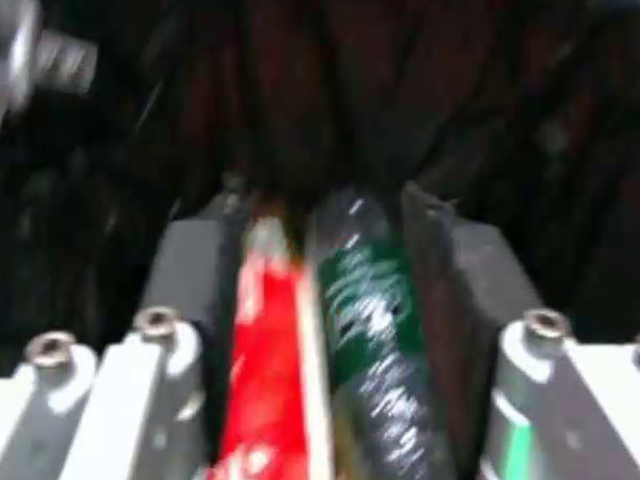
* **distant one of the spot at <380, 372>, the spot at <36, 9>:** the spot at <380, 372>
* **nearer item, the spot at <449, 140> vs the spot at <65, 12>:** the spot at <65, 12>
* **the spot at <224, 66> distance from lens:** 24.8 centimetres
